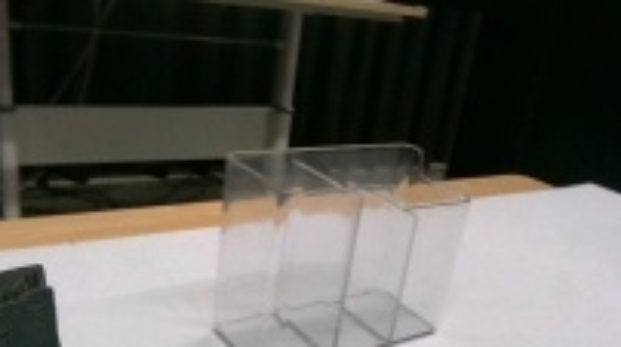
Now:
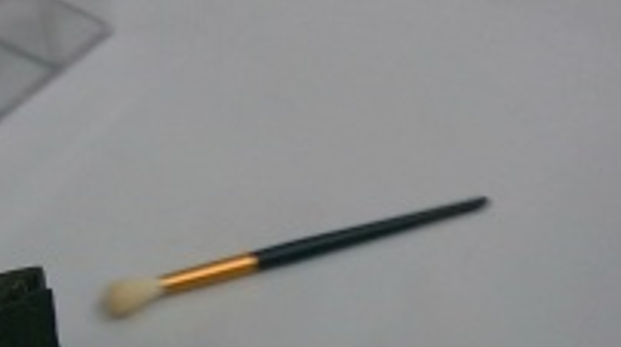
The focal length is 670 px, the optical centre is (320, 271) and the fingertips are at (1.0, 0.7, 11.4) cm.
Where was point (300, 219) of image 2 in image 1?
out of view
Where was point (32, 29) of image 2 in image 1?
[379, 315]
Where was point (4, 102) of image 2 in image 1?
out of view
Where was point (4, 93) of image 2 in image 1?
out of view
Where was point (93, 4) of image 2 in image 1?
[427, 313]
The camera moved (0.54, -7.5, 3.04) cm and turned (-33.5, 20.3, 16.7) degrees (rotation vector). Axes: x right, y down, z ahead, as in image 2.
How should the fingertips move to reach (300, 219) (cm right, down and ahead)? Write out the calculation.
In image 1: out of view, so can't triangulate
Estimated depth ≈ 27.7 cm
Right of the camera = (x − centre x) × depth / focal length = (300 − 320) × 27.7 / 670 = -0.8 cm
Down from the camera = (y − centre y) × depth / focal length = (219 − 271) × 27.7 / 670 = -2.1 cm
From the fingertips = (right, down, depth) − fingertips = (-0.8, -2.1, 27.7) − (1.0, 0.7, 11.4) = (-1.8, -2.8, 16.3) cm
If I closed now, would that point be between the fingertips? no
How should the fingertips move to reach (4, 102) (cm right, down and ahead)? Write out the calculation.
In image 1: out of view, so can't triangulate
Estimated depth ≈ 28.0 cm
Right of the camera = (x − centre x) × depth / focal length = (4 − 320) × 28.0 / 670 = -13.2 cm
Down from the camera = (y − centre y) × depth / focal length = (102 − 271) × 28.0 / 670 = -7.1 cm
From the fingertips = (right, down, depth) − fingertips = (-13.2, -7.1, 28.0) − (1.0, 0.7, 11.4) = (-14.2, -7.8, 16.6) cm
If I closed now, would that point be between the fingertips? no
